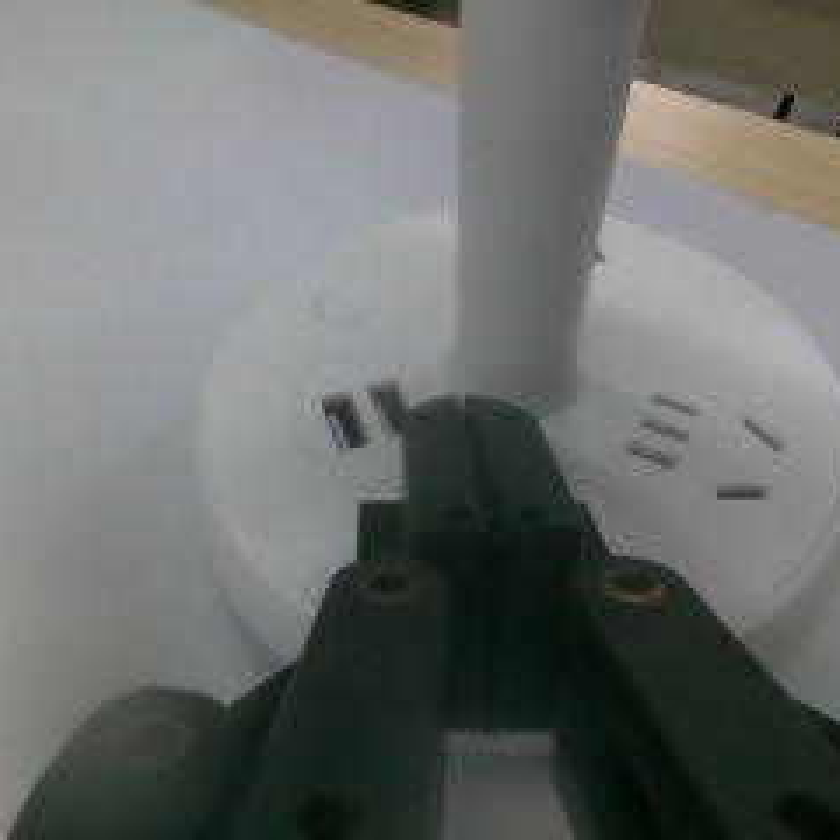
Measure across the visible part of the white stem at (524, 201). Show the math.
True size ≈ 2.0 cm
Edges: (460, 198), (603, 205)
Size in the image = √((603 - 460)² + (205 - 198)²) = 143 px
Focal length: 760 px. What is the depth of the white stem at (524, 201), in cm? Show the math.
Depth = focal length · true size / size in the image = 760 · 2.0 / 143 = 10.6 cm
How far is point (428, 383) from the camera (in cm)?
13.4
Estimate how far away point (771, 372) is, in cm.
13.3
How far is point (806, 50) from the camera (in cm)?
116.7
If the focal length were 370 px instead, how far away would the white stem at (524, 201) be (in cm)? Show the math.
Depth = focal length · true size / size in the image = 370 · 2.0 / 143 = 5.2 cm
